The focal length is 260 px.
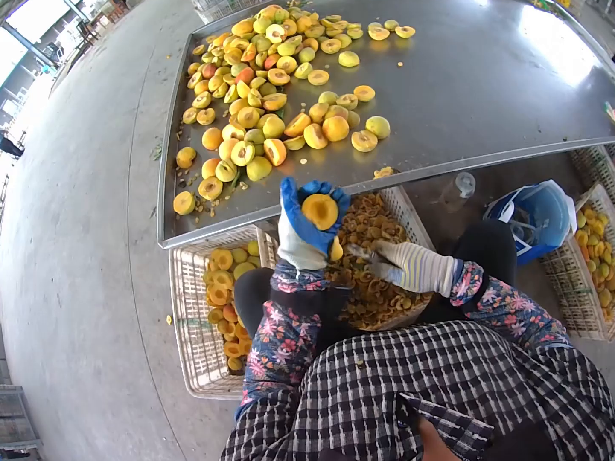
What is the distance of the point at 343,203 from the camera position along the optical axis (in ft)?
1.359

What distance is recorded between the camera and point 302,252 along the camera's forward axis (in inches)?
14.60

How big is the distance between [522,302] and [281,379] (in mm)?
384

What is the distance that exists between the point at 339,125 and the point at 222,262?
624mm

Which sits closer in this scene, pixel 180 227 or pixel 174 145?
pixel 180 227

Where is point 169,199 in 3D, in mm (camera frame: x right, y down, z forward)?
(-401, -93, 686)

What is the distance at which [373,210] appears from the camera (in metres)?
0.931

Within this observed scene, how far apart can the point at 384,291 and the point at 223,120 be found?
72.0 cm

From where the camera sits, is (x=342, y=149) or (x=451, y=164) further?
(x=342, y=149)

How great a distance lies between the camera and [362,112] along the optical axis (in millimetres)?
658

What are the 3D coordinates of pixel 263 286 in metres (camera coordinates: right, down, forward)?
(-0.078, 0.098, 0.457)

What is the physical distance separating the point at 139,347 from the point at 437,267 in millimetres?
1458

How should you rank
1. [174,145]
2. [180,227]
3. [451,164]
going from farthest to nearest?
[174,145] > [180,227] > [451,164]

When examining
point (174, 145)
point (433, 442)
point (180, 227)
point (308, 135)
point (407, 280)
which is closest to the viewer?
point (433, 442)

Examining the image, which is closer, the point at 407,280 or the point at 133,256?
the point at 407,280

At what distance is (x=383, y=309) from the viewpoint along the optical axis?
72.0 centimetres

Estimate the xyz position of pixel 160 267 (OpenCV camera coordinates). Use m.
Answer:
(-0.774, 0.187, 1.220)

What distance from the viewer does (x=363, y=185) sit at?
20.64 inches

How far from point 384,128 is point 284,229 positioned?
38.1 centimetres

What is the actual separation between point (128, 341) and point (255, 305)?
1238 mm

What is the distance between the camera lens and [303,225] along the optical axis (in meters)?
0.385

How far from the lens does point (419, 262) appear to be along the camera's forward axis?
0.371 m

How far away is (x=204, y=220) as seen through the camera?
66.2cm
